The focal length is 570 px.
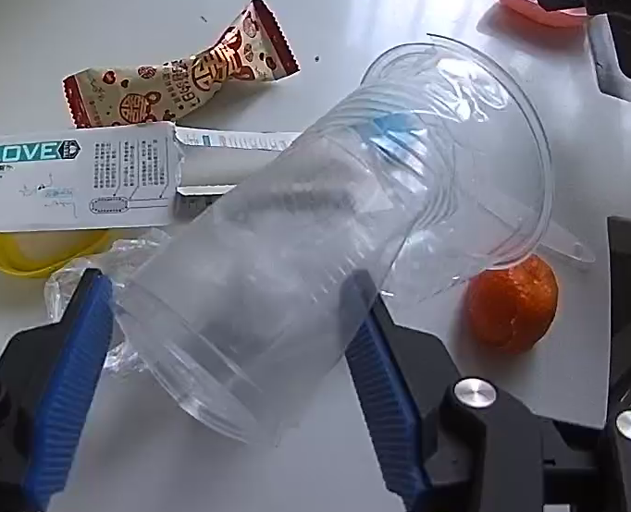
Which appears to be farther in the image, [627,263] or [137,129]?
[627,263]

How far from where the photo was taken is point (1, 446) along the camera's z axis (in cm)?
6.9

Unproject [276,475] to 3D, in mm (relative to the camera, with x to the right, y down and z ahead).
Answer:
(-14, 96, 233)

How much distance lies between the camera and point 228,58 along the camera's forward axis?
27.8 centimetres

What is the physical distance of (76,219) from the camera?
0.237 metres

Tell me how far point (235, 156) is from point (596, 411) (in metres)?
0.223

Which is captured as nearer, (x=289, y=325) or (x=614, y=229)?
(x=289, y=325)

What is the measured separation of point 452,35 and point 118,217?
0.242 meters

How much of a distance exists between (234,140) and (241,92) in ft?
0.169

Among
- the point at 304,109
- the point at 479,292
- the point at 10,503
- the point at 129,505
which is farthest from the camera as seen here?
the point at 304,109

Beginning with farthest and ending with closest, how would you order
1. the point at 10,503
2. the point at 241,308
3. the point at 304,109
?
the point at 304,109 > the point at 241,308 > the point at 10,503

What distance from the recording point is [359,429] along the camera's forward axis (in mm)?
245

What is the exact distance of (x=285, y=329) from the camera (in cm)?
11.3

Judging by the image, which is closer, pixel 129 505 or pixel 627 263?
pixel 129 505

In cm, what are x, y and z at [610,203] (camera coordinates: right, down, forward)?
(17.6, -2.2, 30.4)

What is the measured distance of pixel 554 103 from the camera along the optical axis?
0.330 meters

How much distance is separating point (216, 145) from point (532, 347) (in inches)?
7.31

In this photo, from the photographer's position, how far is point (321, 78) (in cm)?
31.9

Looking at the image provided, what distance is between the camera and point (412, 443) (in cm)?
8.0

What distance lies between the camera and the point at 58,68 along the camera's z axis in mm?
305

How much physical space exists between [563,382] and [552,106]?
17.1cm

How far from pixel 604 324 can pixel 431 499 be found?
0.796 feet

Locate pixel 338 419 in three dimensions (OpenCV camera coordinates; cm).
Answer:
(1.2, 7.3, 24.6)
